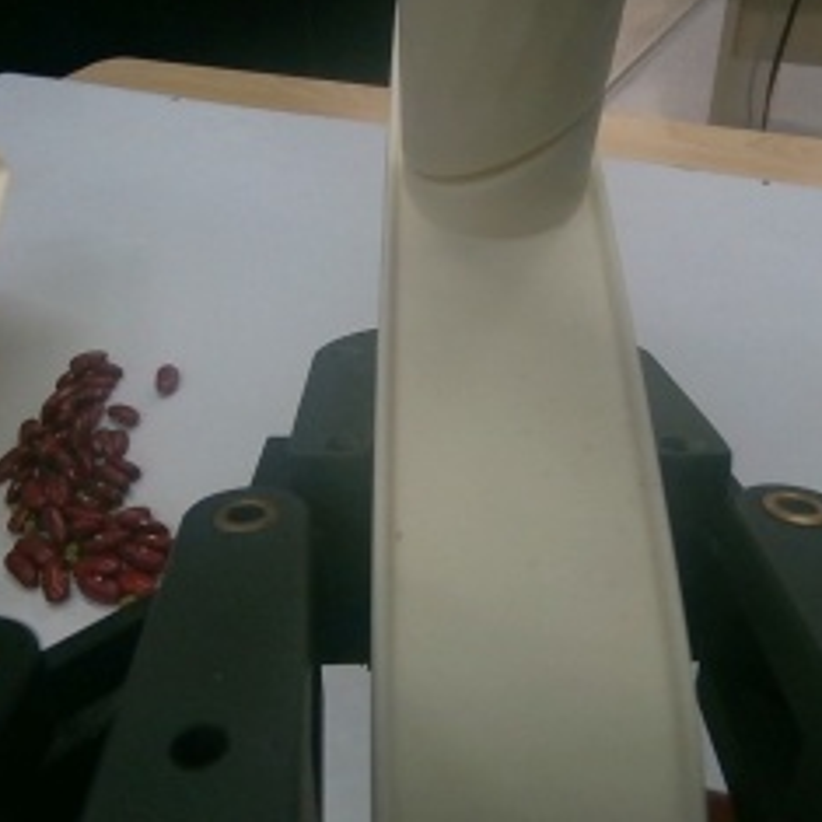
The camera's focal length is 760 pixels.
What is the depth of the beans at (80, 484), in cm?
25.5
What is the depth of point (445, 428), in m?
0.079
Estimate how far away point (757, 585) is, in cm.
6.7
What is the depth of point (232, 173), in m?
0.438
